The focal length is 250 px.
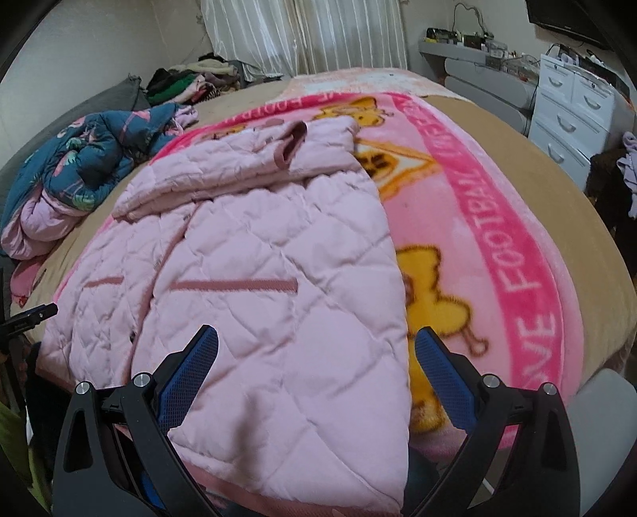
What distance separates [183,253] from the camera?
26.2 cm

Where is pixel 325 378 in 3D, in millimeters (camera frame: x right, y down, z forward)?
(5, 69, 132)

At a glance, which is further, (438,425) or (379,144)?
(379,144)

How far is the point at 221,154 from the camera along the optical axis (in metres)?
0.356

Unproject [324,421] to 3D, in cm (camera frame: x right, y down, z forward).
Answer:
(0.4, 8.8, 11.4)

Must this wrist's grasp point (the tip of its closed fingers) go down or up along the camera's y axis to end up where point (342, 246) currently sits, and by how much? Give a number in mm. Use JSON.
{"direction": "up", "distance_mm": 49}

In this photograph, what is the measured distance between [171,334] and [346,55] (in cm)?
291.4

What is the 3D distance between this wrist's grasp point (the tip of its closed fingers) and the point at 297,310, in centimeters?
6.3

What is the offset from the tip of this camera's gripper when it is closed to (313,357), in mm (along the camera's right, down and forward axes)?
(-3, 25, 17)

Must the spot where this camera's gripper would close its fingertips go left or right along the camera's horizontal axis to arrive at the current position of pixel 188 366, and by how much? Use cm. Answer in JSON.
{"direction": "left", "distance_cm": 5.2}

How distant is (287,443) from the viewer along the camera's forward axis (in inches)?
4.40

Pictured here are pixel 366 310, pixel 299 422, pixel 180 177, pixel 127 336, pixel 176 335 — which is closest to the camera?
pixel 299 422

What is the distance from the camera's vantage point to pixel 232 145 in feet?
1.227

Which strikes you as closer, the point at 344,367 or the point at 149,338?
the point at 344,367

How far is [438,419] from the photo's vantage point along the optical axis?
136 millimetres

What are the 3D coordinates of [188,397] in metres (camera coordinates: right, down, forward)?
(-0.051, 0.054, 0.076)

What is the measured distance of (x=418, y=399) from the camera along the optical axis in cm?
15.0

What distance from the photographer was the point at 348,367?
13.4 centimetres

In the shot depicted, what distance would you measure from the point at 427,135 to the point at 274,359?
0.488 meters

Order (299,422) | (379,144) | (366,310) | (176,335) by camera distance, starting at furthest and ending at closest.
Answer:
1. (379,144)
2. (176,335)
3. (366,310)
4. (299,422)

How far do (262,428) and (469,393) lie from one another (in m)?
0.122

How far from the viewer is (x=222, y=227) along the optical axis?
284mm

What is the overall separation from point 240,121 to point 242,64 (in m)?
2.207

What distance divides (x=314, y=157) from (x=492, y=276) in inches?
10.77

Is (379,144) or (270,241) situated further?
(379,144)

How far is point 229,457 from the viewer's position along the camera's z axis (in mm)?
117

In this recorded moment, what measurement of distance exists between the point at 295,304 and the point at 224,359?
73mm
